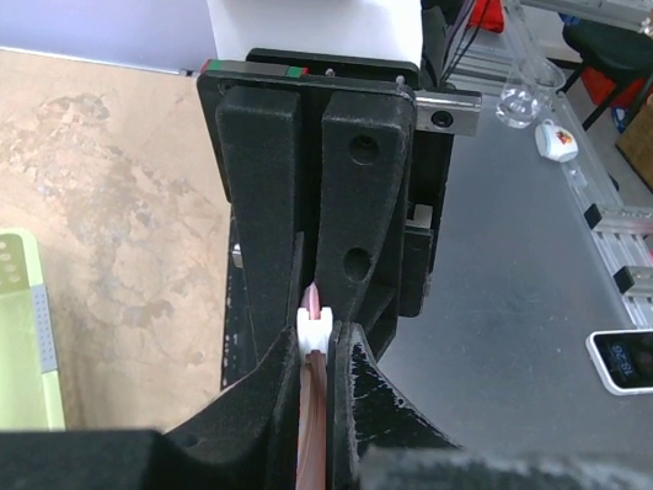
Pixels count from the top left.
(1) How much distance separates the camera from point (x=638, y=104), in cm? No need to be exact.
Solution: around 238 centimeters
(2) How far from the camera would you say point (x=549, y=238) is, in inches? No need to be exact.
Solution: around 28 inches
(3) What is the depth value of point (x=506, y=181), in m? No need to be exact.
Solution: around 0.77 meters
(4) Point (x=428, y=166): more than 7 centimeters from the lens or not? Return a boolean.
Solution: true
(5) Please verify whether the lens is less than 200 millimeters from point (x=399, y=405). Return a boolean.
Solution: true
